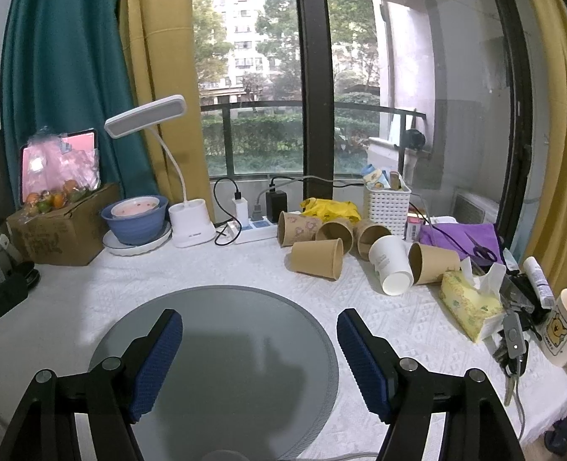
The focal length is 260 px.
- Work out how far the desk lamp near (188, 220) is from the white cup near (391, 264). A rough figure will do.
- I get 44 cm.
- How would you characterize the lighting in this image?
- The scene is brightly lit, with daylight visible through the window.
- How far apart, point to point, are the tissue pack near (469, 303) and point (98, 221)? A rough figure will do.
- Just about 74 cm.
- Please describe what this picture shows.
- The picture shows two dark gripper jaws above a white tabletop with a round grey mat, several paper cups, a white desk lamp and assorted household items, in front of a window flanked by teal and yellow curtains.
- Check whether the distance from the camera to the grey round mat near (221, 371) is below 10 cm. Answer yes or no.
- no
